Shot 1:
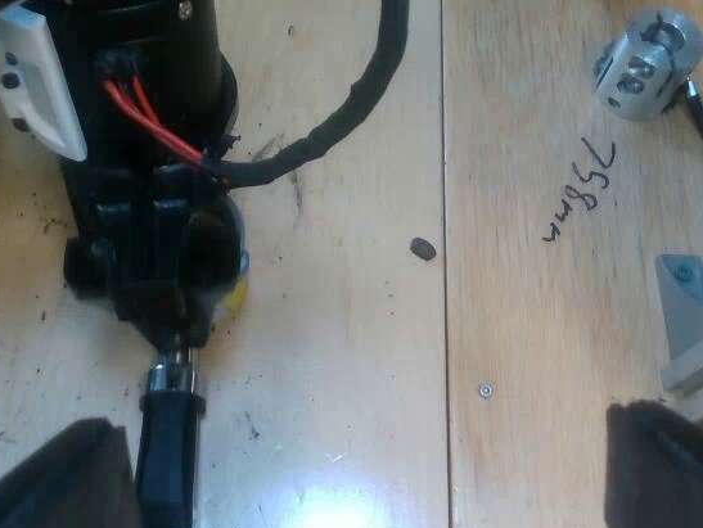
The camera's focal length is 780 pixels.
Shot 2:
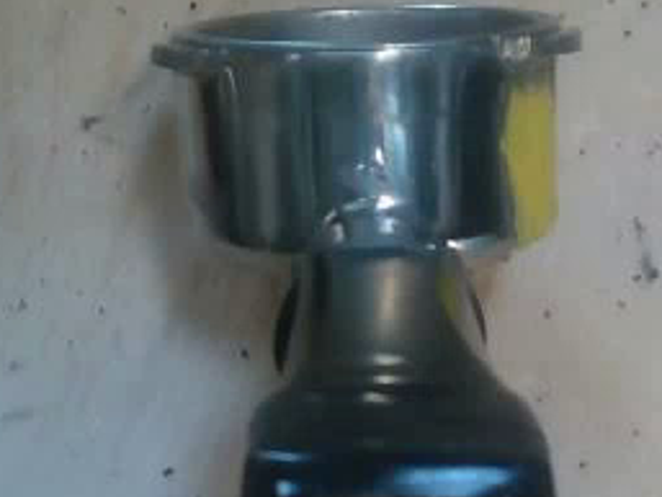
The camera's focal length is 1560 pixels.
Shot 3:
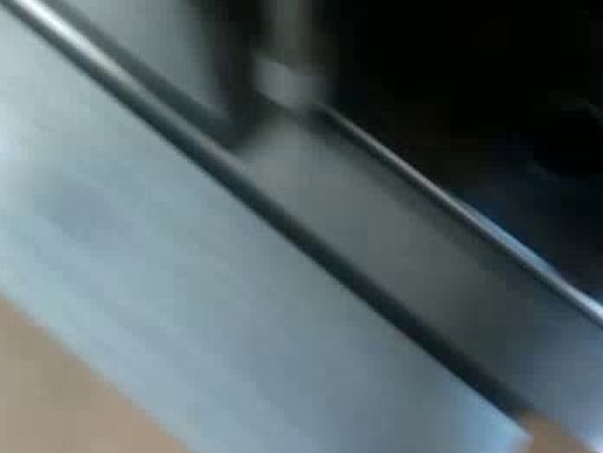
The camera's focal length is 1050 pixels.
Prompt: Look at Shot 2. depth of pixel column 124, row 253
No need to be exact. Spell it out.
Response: Eleven inches

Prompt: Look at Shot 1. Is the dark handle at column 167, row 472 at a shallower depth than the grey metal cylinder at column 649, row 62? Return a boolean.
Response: True

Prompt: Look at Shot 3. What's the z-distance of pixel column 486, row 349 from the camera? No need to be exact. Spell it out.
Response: Nine inches

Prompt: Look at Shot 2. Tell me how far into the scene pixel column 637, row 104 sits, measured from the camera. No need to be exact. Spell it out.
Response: Eleven inches

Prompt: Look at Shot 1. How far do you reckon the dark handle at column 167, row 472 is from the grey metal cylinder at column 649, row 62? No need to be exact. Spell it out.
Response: Eleven inches

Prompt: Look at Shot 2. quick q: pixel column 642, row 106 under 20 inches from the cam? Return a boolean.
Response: True

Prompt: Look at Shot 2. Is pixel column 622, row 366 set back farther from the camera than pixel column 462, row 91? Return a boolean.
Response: True

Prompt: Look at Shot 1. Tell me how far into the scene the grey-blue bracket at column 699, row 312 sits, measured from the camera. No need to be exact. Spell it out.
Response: Fourteen inches

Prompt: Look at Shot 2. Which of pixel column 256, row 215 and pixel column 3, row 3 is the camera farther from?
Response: Pixel column 3, row 3

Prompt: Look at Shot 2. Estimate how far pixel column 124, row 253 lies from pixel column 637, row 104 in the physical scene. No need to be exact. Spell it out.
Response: Four inches

